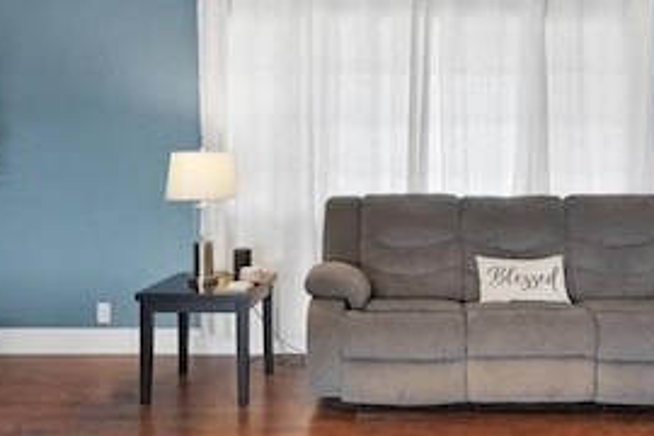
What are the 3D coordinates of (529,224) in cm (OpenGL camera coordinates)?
(108, -3, -435)

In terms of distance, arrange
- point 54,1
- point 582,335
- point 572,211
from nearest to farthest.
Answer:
point 582,335 → point 572,211 → point 54,1

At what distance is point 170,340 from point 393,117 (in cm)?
187

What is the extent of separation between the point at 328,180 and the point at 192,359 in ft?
4.22

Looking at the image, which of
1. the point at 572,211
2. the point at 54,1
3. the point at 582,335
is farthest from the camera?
the point at 54,1

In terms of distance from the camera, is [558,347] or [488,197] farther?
[488,197]

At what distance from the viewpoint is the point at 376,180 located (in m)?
4.83

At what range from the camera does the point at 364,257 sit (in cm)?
442

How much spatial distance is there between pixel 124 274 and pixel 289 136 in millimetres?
1282

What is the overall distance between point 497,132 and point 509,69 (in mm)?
365

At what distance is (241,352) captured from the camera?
4.04 metres

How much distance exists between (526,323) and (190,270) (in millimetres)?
2190

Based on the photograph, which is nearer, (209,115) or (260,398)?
(260,398)

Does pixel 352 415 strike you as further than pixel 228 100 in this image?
No

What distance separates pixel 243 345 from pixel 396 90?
5.55ft

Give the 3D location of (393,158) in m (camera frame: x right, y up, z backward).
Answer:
(0.39, 0.34, -4.81)

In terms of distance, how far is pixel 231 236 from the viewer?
195 inches

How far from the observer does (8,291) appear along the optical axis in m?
5.28

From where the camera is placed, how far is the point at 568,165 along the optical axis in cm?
464

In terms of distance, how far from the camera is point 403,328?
375 cm

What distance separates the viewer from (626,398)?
3.60m

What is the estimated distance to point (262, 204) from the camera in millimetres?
4914

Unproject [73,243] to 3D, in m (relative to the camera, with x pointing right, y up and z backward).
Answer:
(-1.44, -0.15, -5.20)
